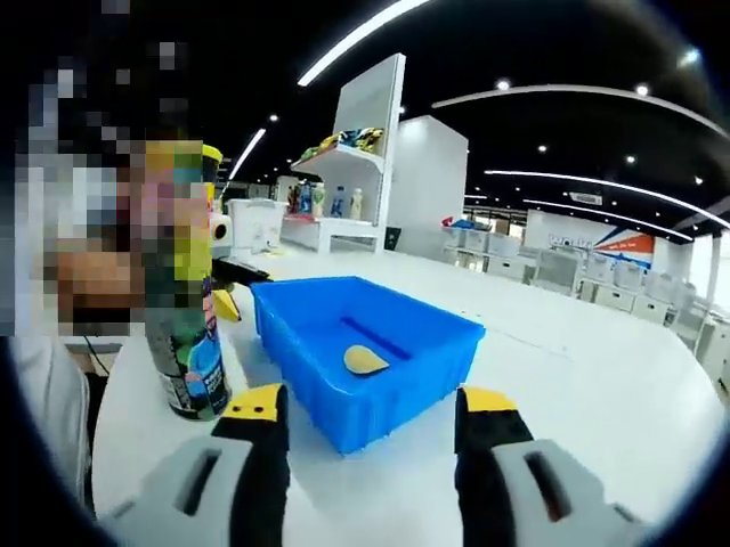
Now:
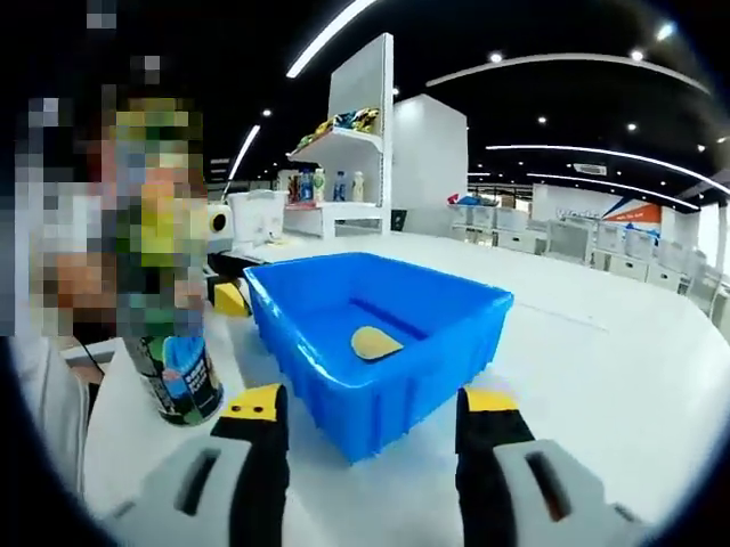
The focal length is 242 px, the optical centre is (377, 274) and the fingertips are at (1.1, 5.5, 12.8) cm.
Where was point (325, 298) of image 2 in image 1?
[322, 316]
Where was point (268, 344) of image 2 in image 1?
[271, 353]
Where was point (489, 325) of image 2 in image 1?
[463, 352]
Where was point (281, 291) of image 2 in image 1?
[283, 306]
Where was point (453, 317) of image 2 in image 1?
[432, 343]
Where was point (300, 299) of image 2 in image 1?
[301, 315]
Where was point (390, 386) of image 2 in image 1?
[376, 397]
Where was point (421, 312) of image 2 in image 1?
[406, 336]
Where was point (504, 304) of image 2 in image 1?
[476, 336]
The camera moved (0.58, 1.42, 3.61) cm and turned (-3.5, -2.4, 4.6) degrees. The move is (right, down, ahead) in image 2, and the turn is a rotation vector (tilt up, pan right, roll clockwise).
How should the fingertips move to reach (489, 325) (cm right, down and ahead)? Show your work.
In image 1: (463, 352)
Lens distortion: too large to triangulate
Depth by eye ~ 14.9 cm
Right of the camera ~ 7.7 cm
Down from the camera ~ 3.5 cm
From the fingertips = (right, down, depth) - fingertips = (7.7, 3.5, 14.9) - (1.1, 5.5, 12.8) = (6.6, -2.0, 2.1) cm
Between the fingers? no
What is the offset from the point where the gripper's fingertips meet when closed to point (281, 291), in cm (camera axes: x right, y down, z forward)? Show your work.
In image 1: (283, 306)
Lens distortion: small
With the camera's turn undone = (283, 306) rotated by (3.5, 2.4, -4.6) degrees = (297, 298)
Parallax in x = 297 - 281 = 16 px
Pixels from centre = 297 - 377 = -80 px
Depth = (focal length * move right - pixels from centre * move ahead) / parallax = (242 * 0.58 - (-80) * 3.61) / 16 = (140.36 - (-288.8)) / 16 = 429.16 / 16 = 26.8 cm
Right of the camera ~ -11.3 cm
Down from the camera ~ 2.0 cm
From the fingertips = (right, down, depth) - fingertips = (-11.3, 2.0, 26.8) - (1.1, 5.5, 12.8) = (-12.4, -3.5, 14.0) cm
Between the fingers? no
